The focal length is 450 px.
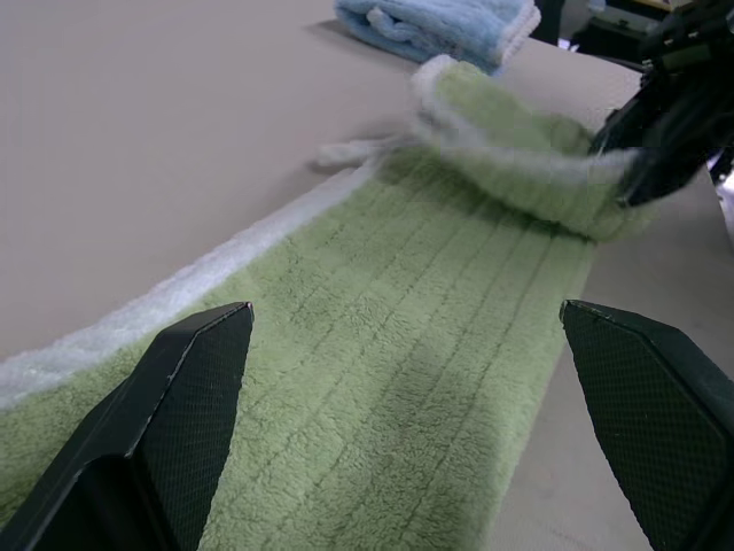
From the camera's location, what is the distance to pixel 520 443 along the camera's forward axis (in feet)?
0.414

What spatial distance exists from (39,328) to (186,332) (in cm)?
7.8

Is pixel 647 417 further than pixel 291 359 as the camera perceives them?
No

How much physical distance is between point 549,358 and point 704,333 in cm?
8.7

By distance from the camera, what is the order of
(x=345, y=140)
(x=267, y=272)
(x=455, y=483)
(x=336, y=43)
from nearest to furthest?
(x=455, y=483)
(x=267, y=272)
(x=345, y=140)
(x=336, y=43)

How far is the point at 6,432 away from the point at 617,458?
0.404ft

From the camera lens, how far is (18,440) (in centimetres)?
9.5

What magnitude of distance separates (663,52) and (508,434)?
0.603ft

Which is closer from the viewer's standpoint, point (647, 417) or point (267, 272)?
point (647, 417)

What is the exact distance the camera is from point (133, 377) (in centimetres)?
6.6

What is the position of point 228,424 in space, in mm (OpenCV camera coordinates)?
(-26, 28, 85)

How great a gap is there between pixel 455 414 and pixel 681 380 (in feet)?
0.231

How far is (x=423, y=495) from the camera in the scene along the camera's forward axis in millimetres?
108

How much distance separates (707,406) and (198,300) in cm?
12.5

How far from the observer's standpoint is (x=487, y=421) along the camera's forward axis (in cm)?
12.9

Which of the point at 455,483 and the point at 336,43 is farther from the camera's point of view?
the point at 336,43

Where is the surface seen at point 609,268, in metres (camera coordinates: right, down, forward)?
(0.112, -0.005, 0.208)

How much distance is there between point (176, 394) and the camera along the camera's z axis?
6.5cm

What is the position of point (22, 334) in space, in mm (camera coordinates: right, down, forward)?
(-93, 15, 121)

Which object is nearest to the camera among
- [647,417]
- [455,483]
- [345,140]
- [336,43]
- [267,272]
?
[647,417]

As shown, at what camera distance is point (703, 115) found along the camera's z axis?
175 mm

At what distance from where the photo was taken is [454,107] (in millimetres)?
214

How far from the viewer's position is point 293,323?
0.459 feet
